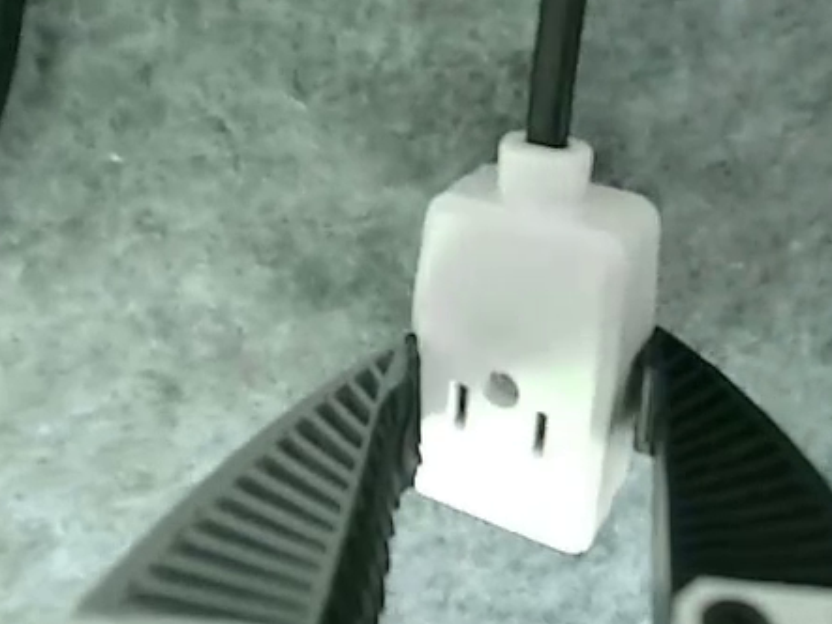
Give me the width of the white socket block, please. I need it in cm.
=> 3.0 cm
